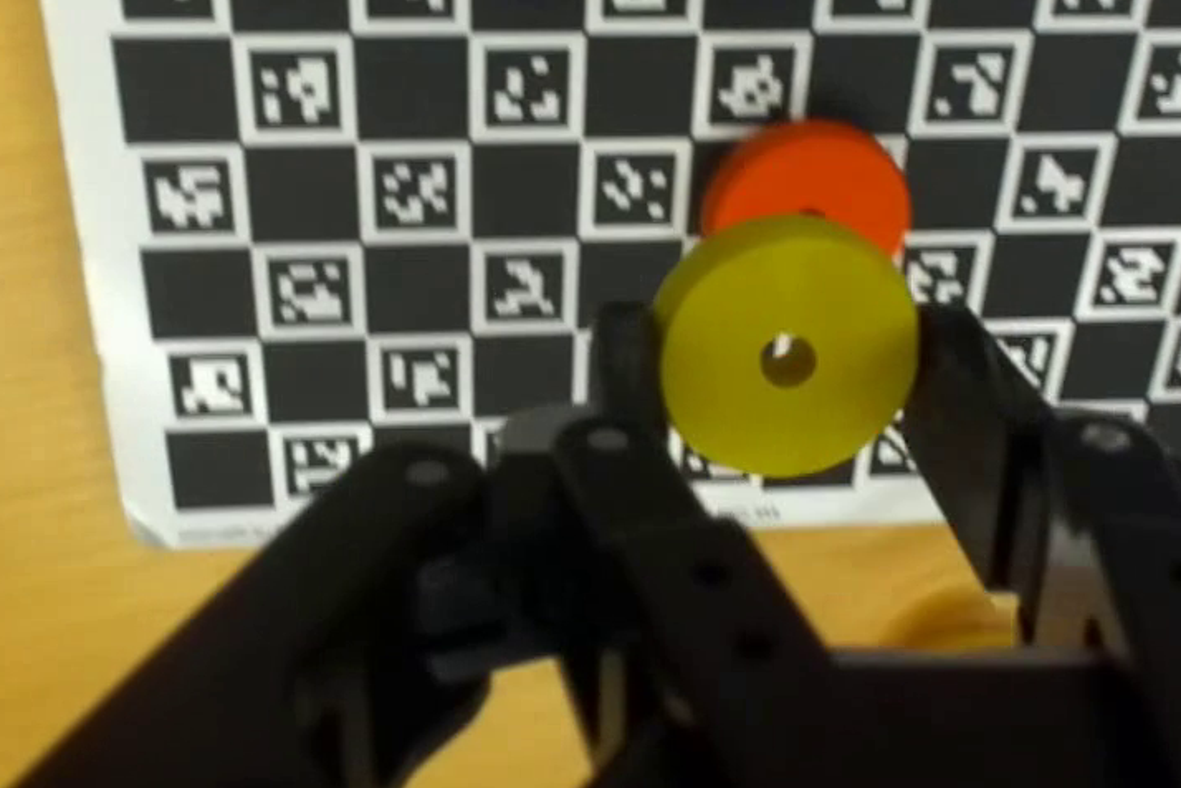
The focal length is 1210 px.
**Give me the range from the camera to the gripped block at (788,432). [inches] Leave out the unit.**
6.4

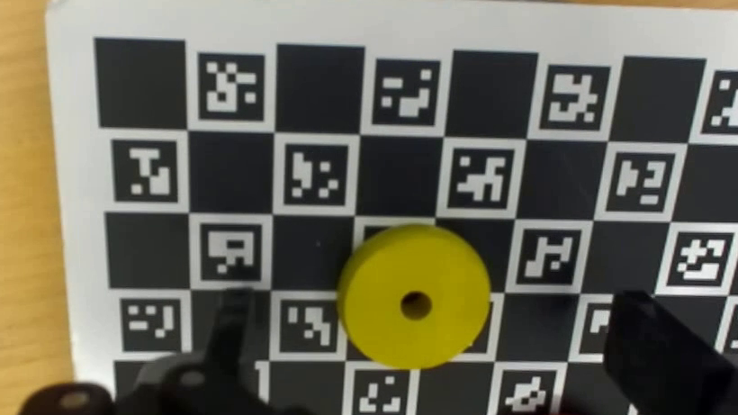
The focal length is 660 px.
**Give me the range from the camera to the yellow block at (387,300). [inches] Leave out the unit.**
6.2

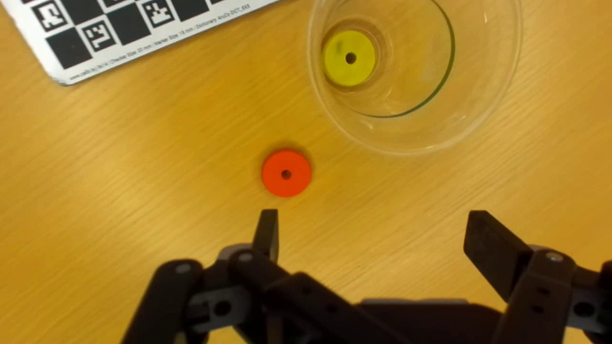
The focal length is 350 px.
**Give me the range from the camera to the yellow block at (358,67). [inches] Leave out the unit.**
9.5

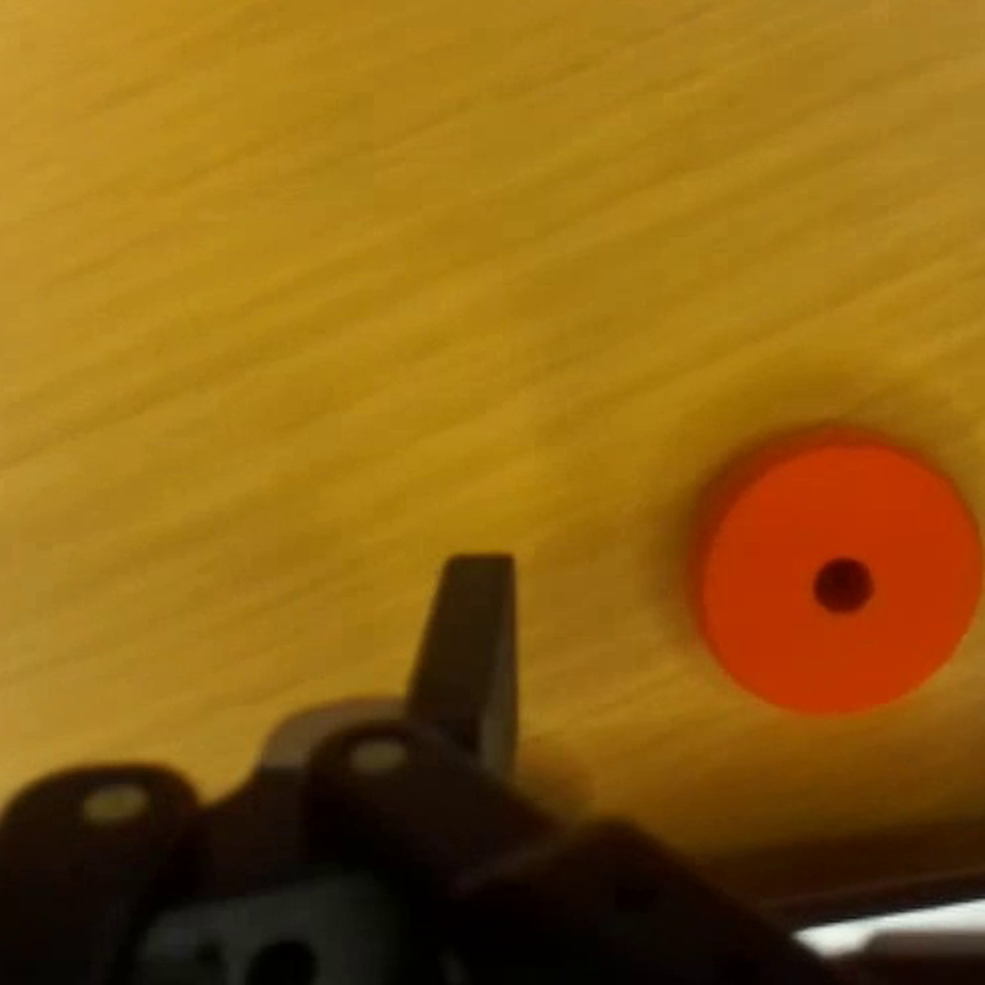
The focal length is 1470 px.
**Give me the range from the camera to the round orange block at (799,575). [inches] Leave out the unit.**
7.1

